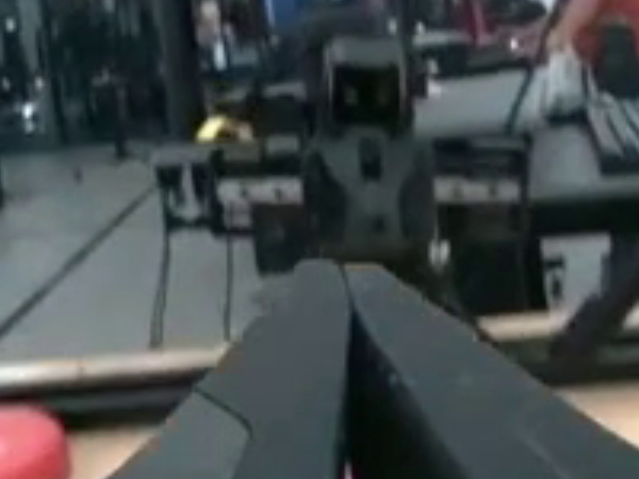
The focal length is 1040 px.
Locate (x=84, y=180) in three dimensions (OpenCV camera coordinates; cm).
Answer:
(-126.5, -32.0, 548.9)

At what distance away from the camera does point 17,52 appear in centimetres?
525.3

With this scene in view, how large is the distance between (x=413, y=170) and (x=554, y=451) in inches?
20.27

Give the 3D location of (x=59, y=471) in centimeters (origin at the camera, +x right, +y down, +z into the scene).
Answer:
(-17.3, 15.2, 69.3)

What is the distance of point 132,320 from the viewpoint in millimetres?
3819

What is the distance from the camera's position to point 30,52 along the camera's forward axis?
5266 millimetres

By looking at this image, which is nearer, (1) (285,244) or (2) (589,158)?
(1) (285,244)

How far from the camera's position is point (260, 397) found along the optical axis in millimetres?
76

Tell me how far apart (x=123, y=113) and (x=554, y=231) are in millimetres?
4436

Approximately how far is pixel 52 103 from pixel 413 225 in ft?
16.474

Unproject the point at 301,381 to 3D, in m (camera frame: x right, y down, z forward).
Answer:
(-0.001, 0.011, 0.079)

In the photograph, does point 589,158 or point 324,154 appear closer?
point 324,154

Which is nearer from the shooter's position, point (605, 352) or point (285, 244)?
point (285, 244)

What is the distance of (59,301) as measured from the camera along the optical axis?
4162 millimetres

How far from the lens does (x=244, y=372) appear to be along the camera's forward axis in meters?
0.080

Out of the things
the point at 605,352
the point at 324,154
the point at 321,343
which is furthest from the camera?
the point at 605,352

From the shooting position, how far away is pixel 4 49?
5.239m

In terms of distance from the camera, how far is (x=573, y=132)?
151.5 centimetres

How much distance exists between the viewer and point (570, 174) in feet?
3.999

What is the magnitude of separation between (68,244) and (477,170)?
14.710ft

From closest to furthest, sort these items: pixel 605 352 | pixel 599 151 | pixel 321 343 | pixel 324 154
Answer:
pixel 321 343, pixel 324 154, pixel 605 352, pixel 599 151

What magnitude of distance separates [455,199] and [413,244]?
0.052 m

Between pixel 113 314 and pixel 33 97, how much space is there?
1.863m
